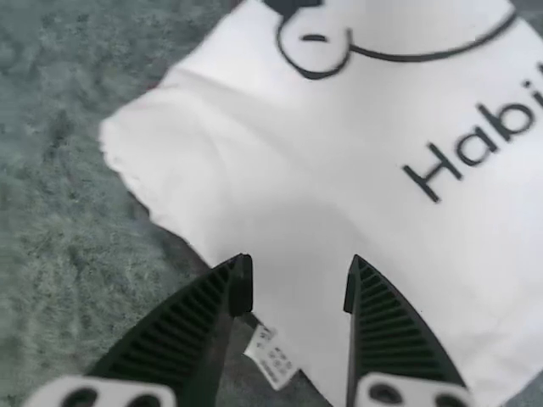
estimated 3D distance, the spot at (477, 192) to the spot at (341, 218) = 55 millimetres
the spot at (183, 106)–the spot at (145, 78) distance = 75 millimetres
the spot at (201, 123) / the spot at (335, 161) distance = 55 millimetres
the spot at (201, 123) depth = 149 millimetres
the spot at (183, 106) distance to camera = 149 millimetres
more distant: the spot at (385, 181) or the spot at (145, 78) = The spot at (145, 78)
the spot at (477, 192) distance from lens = 154 millimetres
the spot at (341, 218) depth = 154 millimetres
